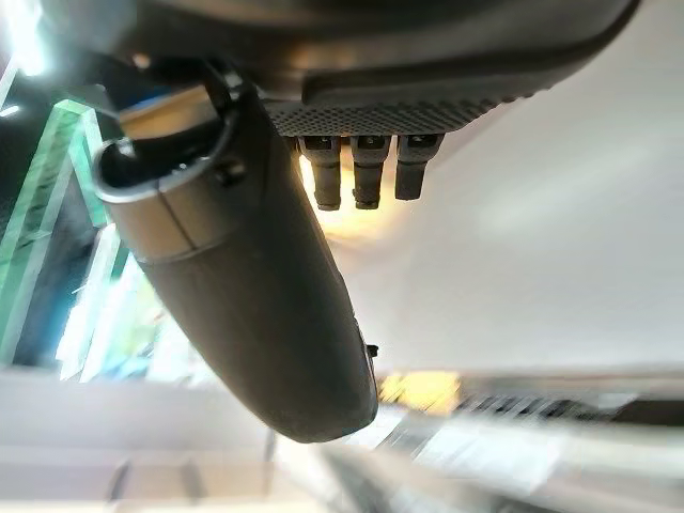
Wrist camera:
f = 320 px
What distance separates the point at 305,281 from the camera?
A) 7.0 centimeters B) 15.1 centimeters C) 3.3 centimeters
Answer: A) 7.0 centimeters
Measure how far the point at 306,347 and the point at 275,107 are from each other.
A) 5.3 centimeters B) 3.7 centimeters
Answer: A) 5.3 centimeters
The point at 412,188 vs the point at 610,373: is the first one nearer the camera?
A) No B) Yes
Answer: B) Yes
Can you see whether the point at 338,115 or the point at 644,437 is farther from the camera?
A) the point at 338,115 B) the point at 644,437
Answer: B) the point at 644,437
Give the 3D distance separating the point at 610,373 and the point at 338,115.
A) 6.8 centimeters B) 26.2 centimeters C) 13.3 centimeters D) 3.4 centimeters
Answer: B) 26.2 centimeters
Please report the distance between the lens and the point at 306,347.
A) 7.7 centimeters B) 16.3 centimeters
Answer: A) 7.7 centimeters
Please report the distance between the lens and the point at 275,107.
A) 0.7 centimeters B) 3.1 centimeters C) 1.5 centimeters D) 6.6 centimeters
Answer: D) 6.6 centimeters
